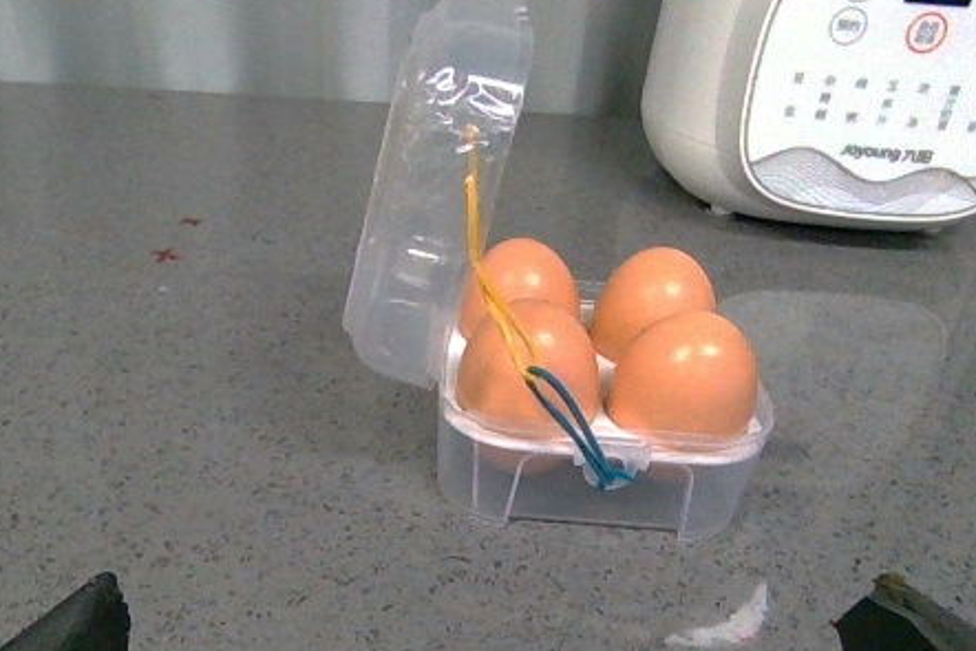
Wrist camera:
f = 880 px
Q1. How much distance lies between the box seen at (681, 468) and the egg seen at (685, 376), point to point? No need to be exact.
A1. Around 0.03 meters.

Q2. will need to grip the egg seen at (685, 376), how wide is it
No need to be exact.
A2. Around 0.04 meters.

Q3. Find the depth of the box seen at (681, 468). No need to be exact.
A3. Around 0.25 meters.

